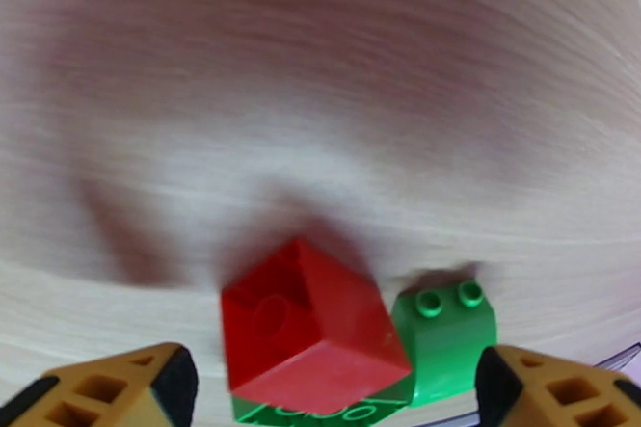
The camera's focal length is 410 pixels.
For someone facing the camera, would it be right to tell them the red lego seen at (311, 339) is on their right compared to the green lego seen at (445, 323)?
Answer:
yes
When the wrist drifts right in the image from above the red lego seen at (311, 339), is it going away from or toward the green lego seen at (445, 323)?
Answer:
toward
